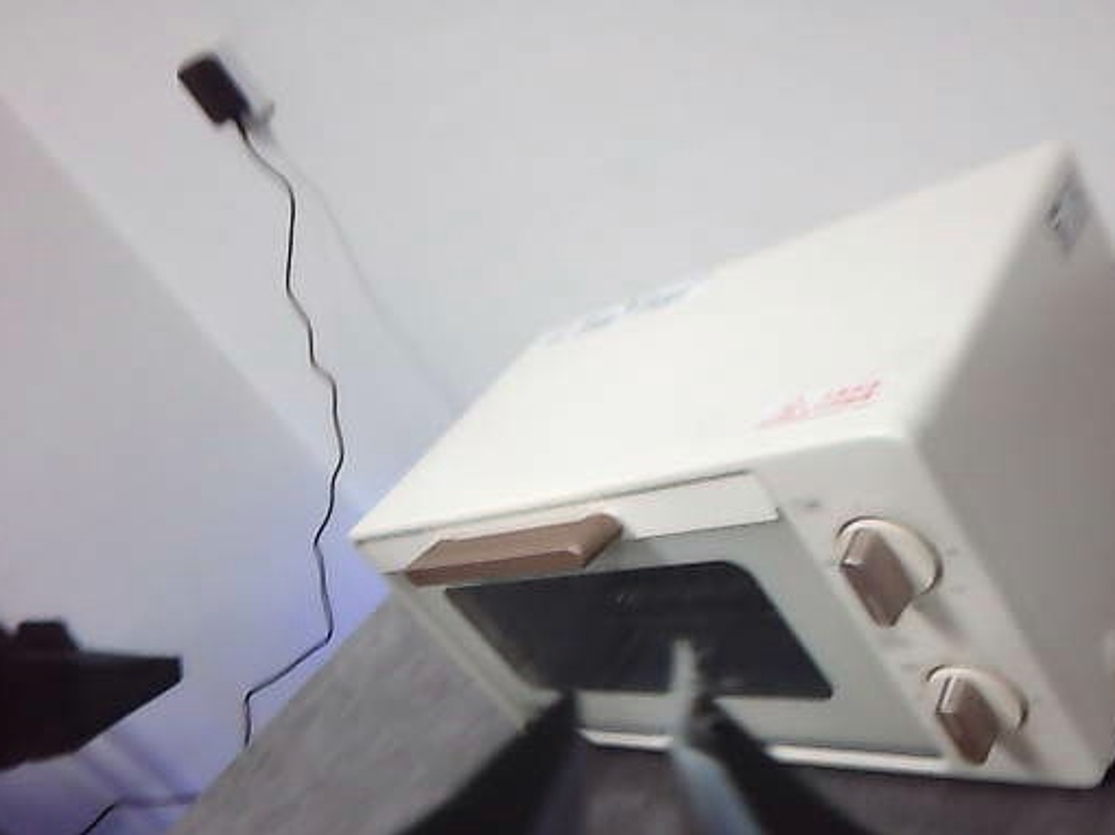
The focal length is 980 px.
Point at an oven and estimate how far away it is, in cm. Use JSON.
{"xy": [862, 372], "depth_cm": 34.1}
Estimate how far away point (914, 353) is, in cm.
33.2
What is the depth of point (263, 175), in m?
1.049
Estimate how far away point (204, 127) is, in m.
1.041
